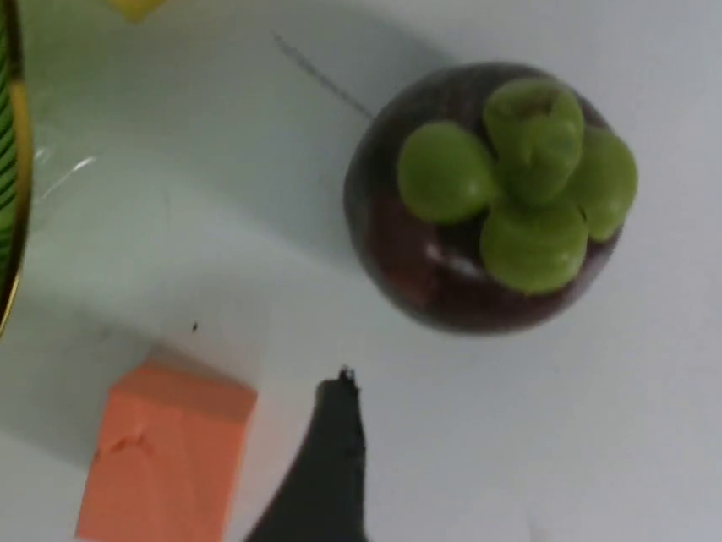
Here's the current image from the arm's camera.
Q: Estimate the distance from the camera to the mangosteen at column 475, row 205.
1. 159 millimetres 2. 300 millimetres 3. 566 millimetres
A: 1
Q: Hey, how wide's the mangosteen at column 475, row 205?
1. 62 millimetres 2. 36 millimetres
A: 1
